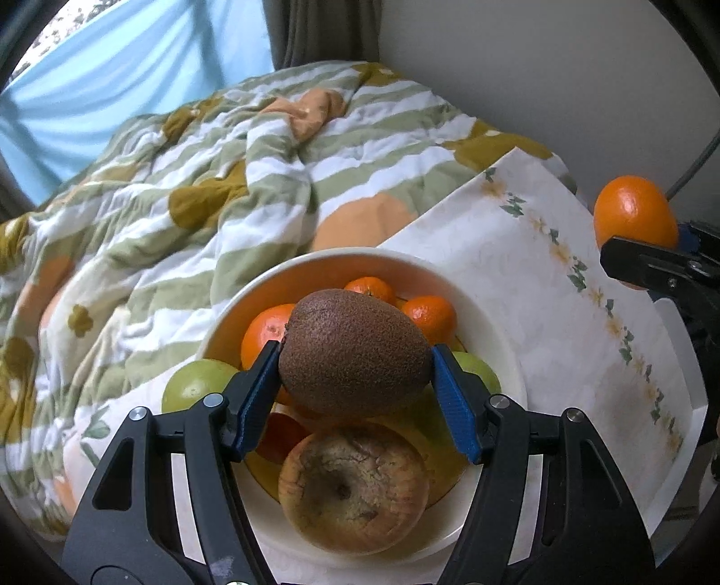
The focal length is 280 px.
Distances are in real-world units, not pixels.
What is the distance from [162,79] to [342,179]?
1.01 metres

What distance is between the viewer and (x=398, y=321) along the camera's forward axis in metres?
0.10

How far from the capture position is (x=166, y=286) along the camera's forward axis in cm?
39.8

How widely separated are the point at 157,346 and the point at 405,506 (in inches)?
16.30

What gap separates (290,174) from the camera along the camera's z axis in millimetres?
457

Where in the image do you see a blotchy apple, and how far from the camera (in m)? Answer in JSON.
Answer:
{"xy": [353, 486], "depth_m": 0.090}

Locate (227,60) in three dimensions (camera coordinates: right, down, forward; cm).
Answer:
(-57.4, -93.8, 82.7)

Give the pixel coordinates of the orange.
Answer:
(635, 216)

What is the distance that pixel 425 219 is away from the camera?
0.26m

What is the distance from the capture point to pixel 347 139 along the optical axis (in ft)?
1.95

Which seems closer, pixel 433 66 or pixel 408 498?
pixel 408 498

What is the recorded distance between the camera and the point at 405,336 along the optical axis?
0.335 feet

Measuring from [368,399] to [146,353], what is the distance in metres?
0.42

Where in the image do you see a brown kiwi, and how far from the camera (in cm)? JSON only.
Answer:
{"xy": [353, 353], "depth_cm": 9.4}

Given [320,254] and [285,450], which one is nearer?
[285,450]

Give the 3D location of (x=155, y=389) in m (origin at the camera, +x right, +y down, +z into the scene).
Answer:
(-0.172, 0.096, 0.173)

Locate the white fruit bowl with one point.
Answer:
(504, 329)

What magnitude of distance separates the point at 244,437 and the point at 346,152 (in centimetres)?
60.4

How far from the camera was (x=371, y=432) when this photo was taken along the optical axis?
109mm

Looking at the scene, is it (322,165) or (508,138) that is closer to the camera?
(508,138)

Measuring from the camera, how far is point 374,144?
57.7 centimetres
